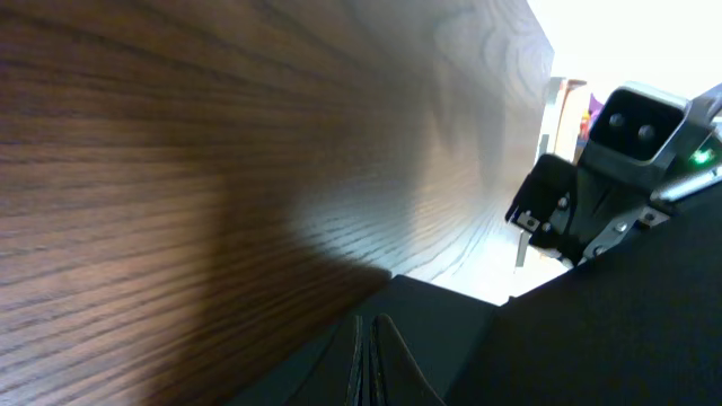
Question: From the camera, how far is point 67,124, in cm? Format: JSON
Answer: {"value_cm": 9.6}

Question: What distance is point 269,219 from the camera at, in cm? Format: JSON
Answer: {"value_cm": 16.6}

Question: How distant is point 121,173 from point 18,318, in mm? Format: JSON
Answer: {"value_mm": 46}

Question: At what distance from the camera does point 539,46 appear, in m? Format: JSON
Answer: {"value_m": 0.622}

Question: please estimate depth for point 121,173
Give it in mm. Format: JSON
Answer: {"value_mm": 110}

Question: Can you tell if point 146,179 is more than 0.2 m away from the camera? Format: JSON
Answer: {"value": false}

